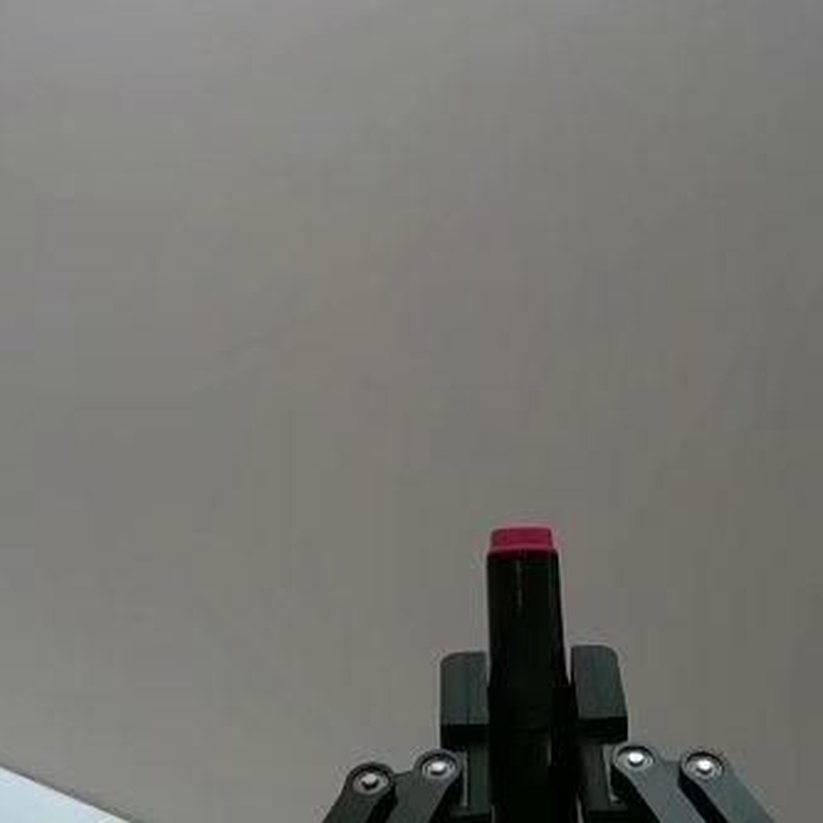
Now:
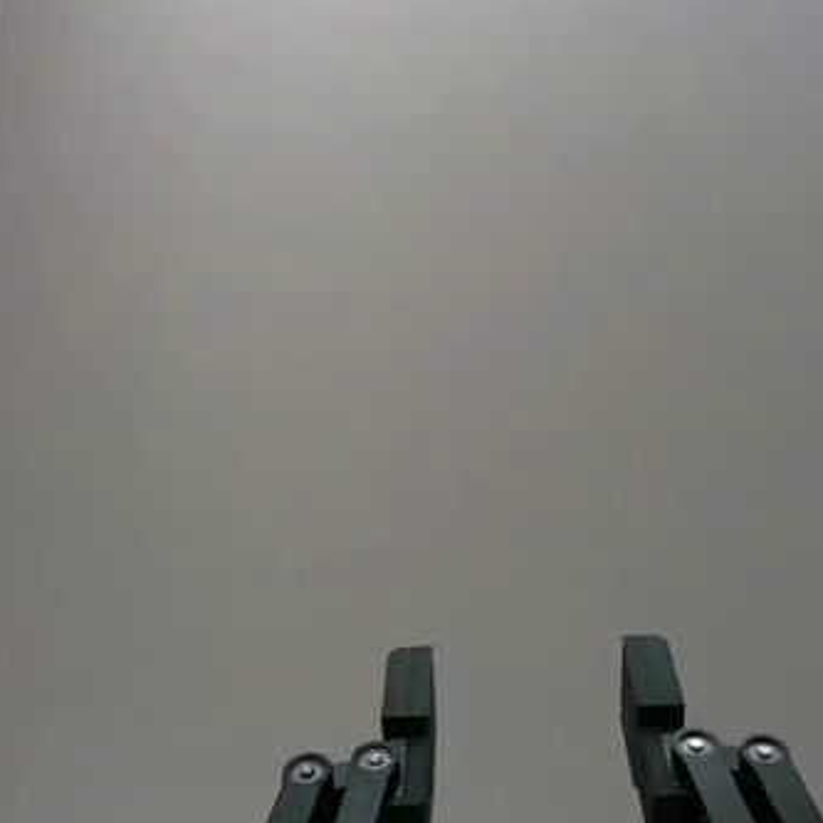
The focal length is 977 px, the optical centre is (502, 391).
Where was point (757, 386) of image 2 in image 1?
[491, 220]
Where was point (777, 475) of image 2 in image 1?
[494, 300]
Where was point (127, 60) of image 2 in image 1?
out of view
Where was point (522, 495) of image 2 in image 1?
[270, 280]
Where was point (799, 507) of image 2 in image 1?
[506, 330]
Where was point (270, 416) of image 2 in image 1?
[24, 158]
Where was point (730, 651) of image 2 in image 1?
[429, 440]
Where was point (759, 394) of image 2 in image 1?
[492, 227]
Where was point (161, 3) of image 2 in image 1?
out of view
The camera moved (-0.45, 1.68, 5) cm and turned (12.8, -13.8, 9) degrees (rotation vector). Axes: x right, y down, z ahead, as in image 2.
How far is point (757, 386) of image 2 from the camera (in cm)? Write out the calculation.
Same point in image 1: (491, 220)
Lens distortion: small
Corrected for the turn = (491, 220) rotated by (-12.8, 13.8, -9) degrees = (719, 424)
Parallax in x = 719 - 757 = -38 px
Pixels from centre = 719 - 502 = 217 px
Depth = (focal length × move right - pixels from centre × move ahead) / parallax = (977 × (-0.45) - 217 × 5) / (-38) = (-439.65 - 1085) / (-38) = -1524.65 / (-38) = 40.1 cm
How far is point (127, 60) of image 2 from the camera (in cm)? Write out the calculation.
Same point in image 1: out of view, so can't triangulate
Estimated depth ≈ 67.1 cm
